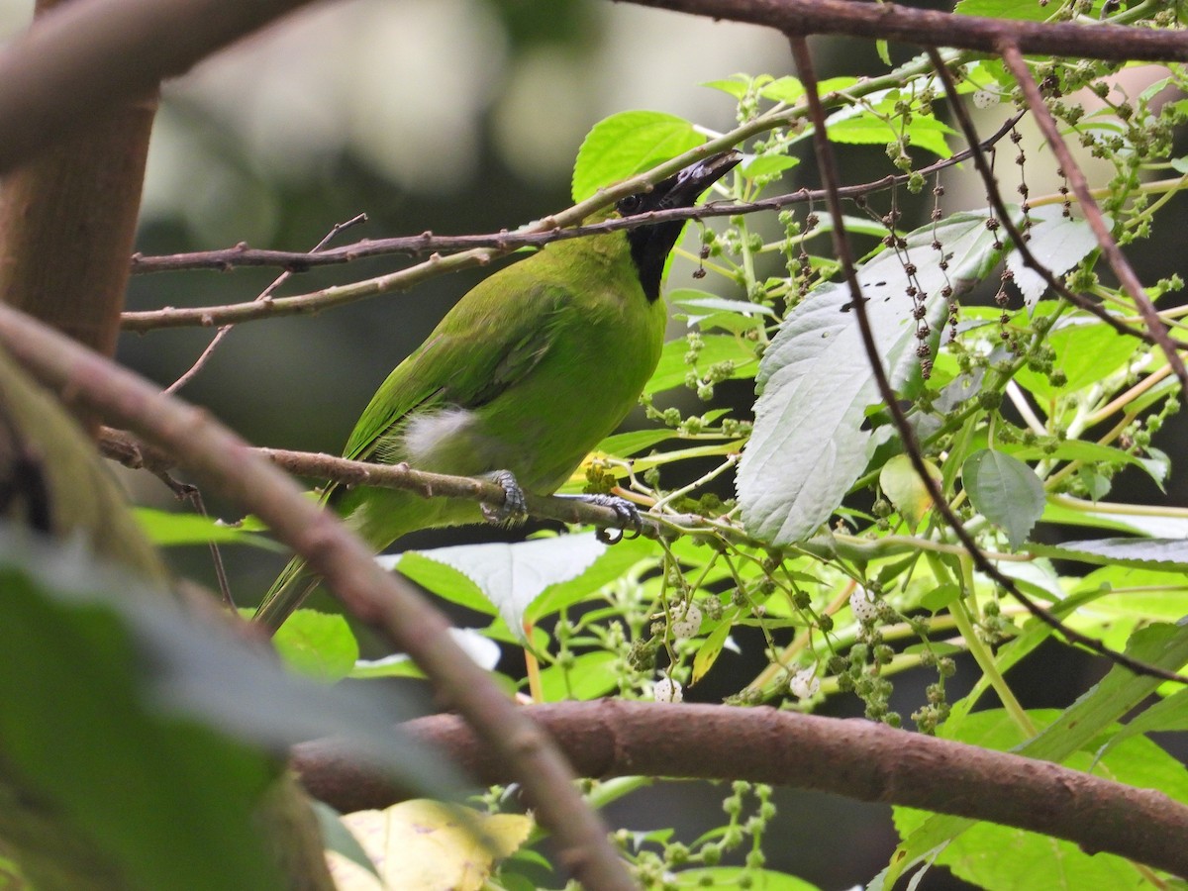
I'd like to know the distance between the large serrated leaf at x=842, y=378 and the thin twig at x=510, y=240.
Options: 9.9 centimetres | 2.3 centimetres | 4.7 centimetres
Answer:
9.9 centimetres
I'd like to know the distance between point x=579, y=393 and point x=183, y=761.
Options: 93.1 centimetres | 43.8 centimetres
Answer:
43.8 centimetres
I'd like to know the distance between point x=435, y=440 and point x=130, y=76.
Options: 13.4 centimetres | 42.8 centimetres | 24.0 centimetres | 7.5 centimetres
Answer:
42.8 centimetres
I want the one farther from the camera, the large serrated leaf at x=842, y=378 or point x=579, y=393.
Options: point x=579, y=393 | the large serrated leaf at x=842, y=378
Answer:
point x=579, y=393
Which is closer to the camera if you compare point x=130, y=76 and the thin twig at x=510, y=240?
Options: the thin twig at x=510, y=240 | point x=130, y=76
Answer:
point x=130, y=76
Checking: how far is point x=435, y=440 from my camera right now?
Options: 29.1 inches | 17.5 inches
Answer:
29.1 inches
